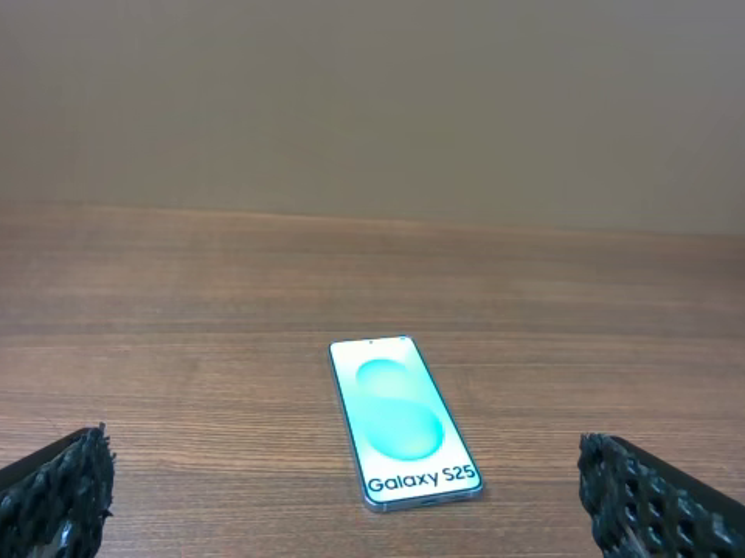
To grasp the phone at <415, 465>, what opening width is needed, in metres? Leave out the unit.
0.067
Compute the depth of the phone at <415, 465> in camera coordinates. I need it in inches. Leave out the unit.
11.5
